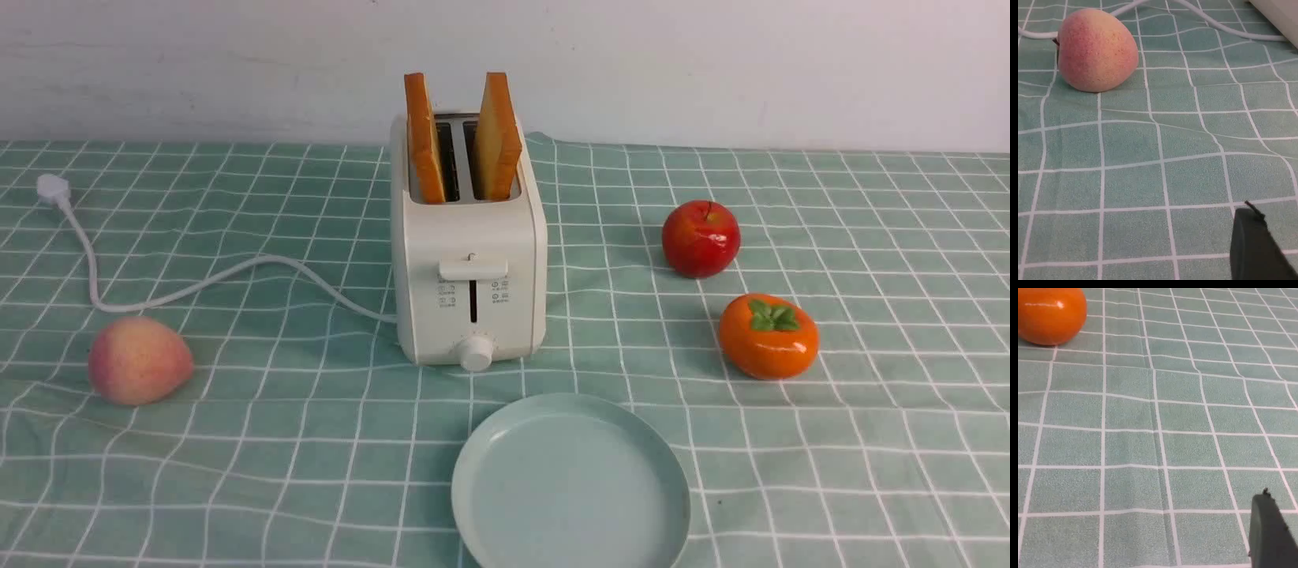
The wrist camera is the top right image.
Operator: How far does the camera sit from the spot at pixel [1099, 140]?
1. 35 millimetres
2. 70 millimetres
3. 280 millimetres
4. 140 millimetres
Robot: 3
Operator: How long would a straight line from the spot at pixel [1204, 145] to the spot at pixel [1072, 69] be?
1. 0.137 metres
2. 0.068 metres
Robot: 1
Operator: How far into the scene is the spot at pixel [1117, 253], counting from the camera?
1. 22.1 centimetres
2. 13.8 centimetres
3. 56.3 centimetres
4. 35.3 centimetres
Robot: 1
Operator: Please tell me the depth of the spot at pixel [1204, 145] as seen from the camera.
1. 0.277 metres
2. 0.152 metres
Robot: 1
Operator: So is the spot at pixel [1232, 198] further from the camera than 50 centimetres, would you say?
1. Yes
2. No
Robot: 2
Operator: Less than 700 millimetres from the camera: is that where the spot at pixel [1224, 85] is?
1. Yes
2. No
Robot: 1
